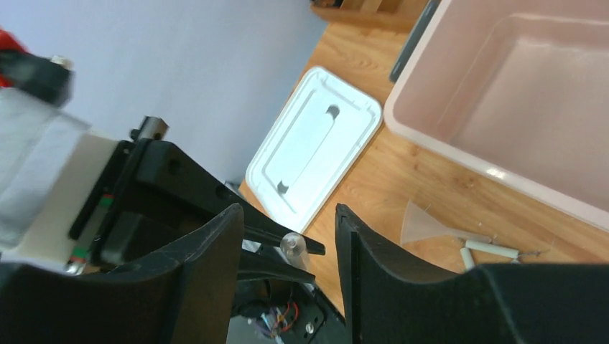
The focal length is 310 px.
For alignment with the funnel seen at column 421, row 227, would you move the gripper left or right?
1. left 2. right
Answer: 2. right
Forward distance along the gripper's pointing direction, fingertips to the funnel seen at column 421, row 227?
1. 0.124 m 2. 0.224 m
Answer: 1. 0.124 m
